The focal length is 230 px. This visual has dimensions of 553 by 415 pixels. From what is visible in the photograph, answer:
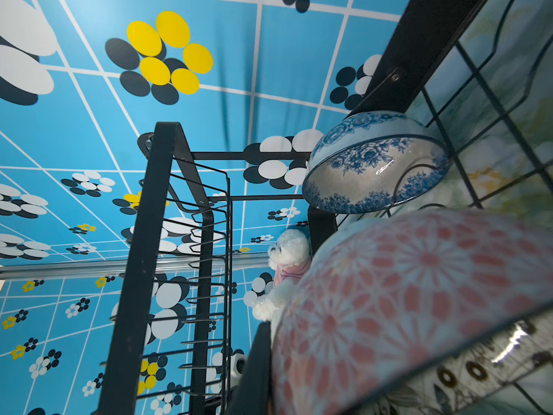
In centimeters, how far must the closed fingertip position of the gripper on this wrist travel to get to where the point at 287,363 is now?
3.2

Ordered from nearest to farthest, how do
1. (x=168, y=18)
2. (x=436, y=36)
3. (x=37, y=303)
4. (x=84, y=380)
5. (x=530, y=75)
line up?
1. (x=530, y=75)
2. (x=436, y=36)
3. (x=168, y=18)
4. (x=84, y=380)
5. (x=37, y=303)

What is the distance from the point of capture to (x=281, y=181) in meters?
0.481

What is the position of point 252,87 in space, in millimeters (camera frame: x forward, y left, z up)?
(297, 31, 146)

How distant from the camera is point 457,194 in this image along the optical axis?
191mm

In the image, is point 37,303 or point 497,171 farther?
point 37,303

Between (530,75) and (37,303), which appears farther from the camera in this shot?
(37,303)

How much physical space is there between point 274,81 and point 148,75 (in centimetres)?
15.4

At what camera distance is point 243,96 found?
308 mm

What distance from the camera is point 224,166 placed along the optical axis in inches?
16.84

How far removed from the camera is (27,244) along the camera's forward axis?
0.615 metres

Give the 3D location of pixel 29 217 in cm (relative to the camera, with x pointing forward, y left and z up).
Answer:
(51.0, 56.2, -2.1)

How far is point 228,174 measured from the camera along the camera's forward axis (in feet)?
1.477

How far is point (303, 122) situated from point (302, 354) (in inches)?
13.08

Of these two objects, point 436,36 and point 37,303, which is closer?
point 436,36

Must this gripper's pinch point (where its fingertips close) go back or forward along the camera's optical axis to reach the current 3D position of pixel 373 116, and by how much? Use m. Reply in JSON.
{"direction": "forward", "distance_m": 0.074}

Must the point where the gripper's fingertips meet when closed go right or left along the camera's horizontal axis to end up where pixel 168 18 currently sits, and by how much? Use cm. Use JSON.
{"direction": "left", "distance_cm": 10.7}

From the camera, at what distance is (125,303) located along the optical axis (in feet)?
0.435

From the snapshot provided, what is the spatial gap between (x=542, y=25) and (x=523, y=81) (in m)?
0.026

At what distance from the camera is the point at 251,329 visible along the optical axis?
0.740 meters

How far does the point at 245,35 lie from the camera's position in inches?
9.68

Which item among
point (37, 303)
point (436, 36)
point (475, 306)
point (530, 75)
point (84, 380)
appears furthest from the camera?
point (37, 303)

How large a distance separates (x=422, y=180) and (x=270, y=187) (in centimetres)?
32.0

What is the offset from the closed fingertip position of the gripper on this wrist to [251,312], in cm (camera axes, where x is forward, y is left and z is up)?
(66.9, 8.1, -27.1)

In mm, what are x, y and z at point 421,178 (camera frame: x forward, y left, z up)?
(214, -131, 25)

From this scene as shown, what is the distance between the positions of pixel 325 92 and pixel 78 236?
70.2 cm

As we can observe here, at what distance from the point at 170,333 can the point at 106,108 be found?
646 mm
